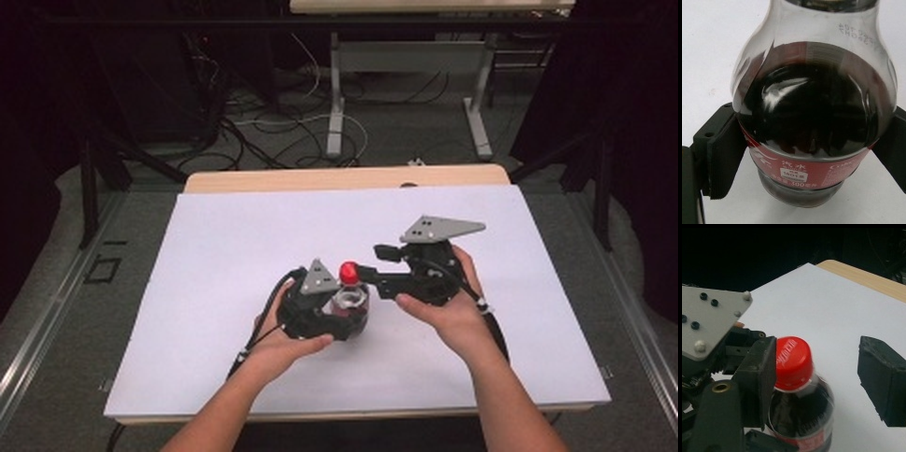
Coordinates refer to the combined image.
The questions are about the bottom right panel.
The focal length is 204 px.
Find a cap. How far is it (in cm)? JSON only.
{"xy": [791, 356], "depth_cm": 12.5}
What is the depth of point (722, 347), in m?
0.171
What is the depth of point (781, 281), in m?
0.563
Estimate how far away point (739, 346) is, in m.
0.189
